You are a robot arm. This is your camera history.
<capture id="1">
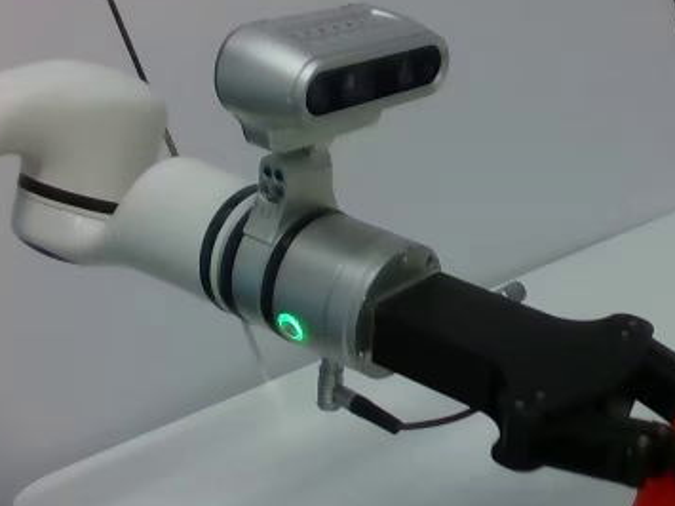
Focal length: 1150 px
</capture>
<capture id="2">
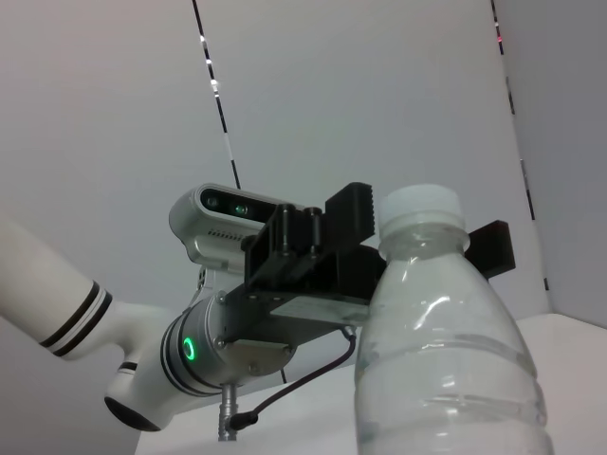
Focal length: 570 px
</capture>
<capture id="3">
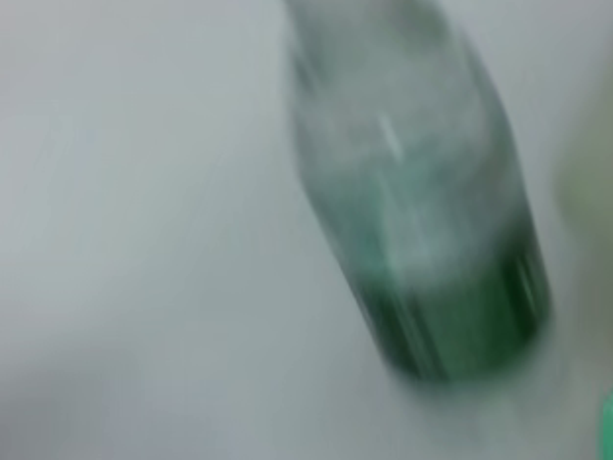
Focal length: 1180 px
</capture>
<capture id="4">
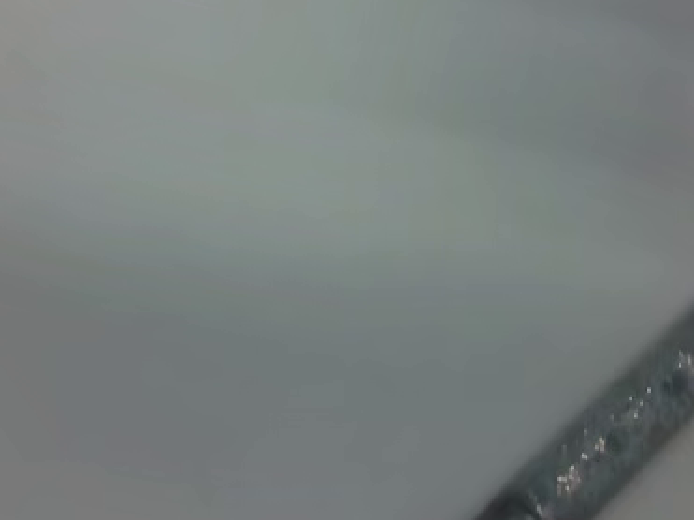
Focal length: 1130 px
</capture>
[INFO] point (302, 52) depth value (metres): 0.25
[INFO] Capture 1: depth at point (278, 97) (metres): 0.40
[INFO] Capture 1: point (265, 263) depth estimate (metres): 0.44
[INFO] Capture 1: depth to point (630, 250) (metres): 0.86
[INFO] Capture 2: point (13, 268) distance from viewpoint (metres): 0.40
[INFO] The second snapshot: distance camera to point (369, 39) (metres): 0.78
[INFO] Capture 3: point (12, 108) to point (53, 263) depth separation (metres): 0.07
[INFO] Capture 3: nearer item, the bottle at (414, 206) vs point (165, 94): bottle at (414, 206)
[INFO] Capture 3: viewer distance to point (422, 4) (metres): 0.30
